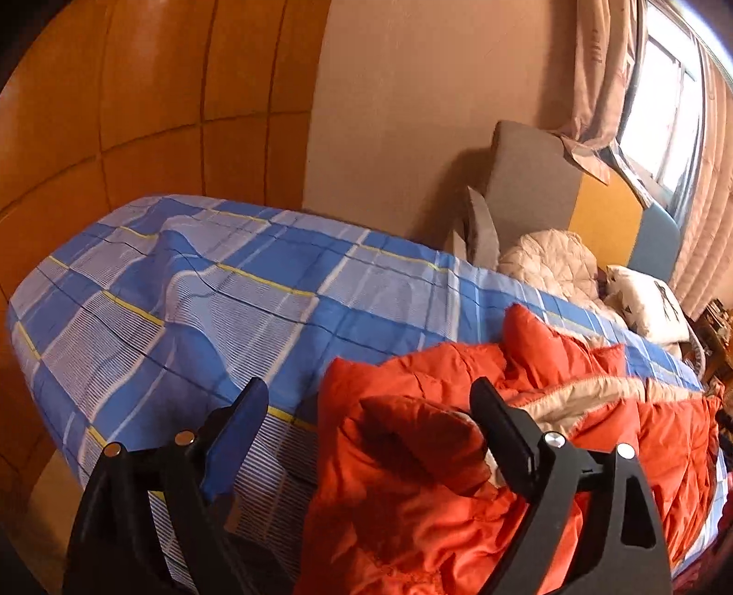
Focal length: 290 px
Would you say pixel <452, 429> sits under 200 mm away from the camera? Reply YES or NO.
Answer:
YES
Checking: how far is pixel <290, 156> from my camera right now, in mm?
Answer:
About 1267 mm from the camera.
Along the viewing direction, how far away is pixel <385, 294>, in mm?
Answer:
360 mm.
